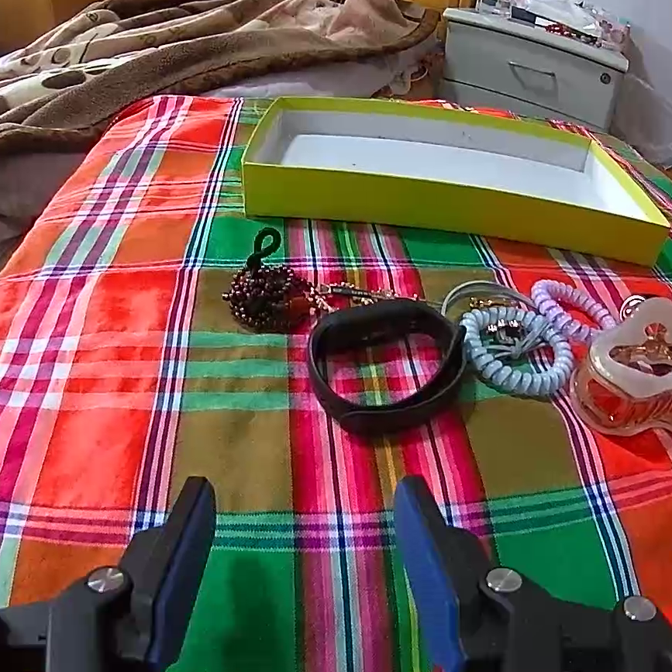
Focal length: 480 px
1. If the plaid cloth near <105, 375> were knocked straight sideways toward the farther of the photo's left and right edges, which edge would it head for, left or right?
Right.
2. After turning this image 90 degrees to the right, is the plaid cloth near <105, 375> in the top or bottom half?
Top.
